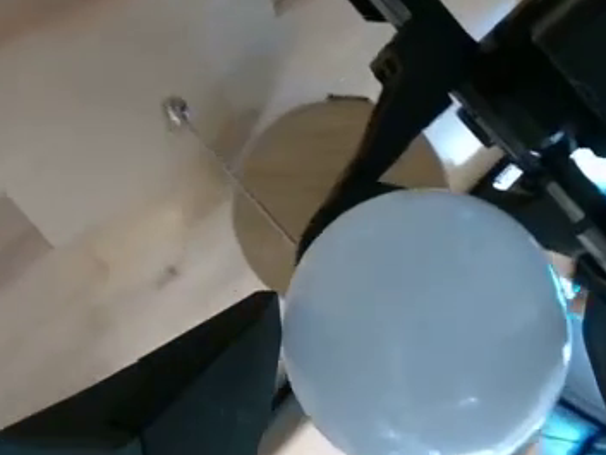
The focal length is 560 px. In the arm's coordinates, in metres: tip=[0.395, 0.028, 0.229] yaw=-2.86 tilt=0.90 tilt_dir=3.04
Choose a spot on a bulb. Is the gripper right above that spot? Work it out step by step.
Bulb: at (424, 328)
Spot straight below the gripper: (438, 314)
Offset right in the picture ≈ -0.007 m
Offset up in the picture ≈ 0.003 m
Picture right, in the arm's axes = (cos(yaw), sin(yaw)) = (cos(-2.86), sin(-2.86)) = (-0.961, -0.278)
Picture up, in the arm's axes = (-sin(yaw), cos(yaw)) = (0.278, -0.961)
Move = offset right * picture right + offset up * picture up = -0.007 * (-0.961, -0.278) + 0.003 * (0.278, -0.961) = (0.008, -0.001) m
Goal = tip + move = (0.395, 0.028) + (0.008, -0.001) = (0.403, 0.027) m
Length of the move = sqrt(0.008^2 + (-0.001)^2) = 0.008 m
Lined up (within 0.02 m)? 0.008 < 0.02, so yes
